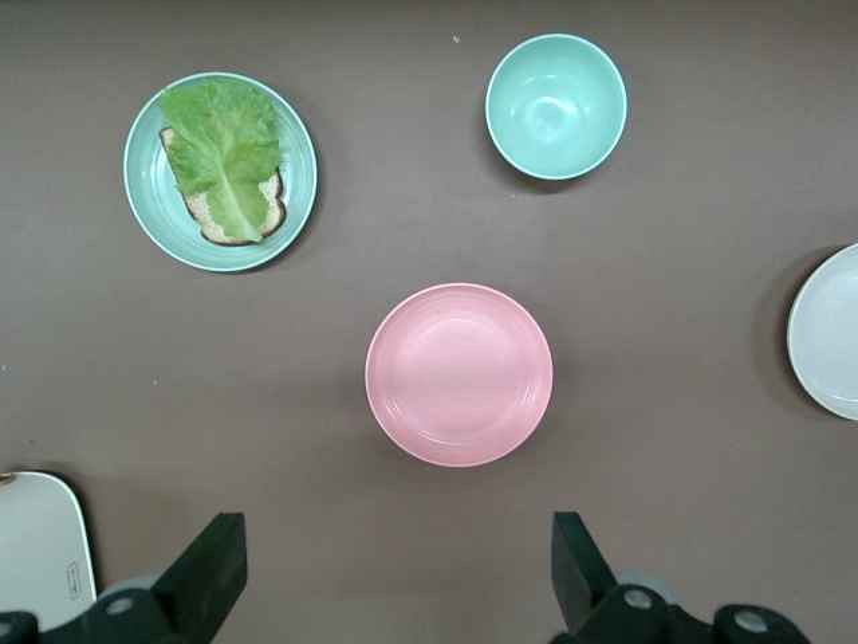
The remaining forward travel before the fingers are even with the pink plate near (459, 374) is 40 cm.
The lateral move that lines the hand up with the pink plate near (459, 374) is 4 cm to the right.
